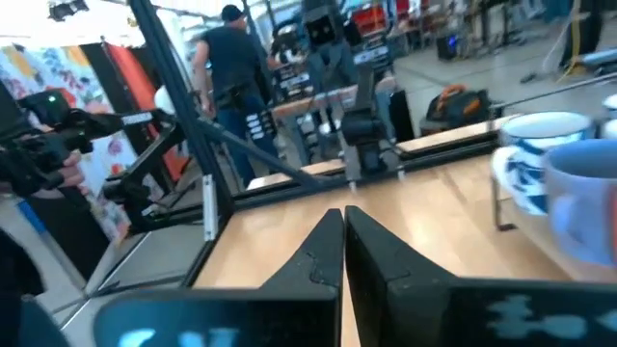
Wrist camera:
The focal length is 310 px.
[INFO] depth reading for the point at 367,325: 3.0 inches
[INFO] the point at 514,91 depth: 120.0 inches
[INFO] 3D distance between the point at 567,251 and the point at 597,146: 4.4 inches
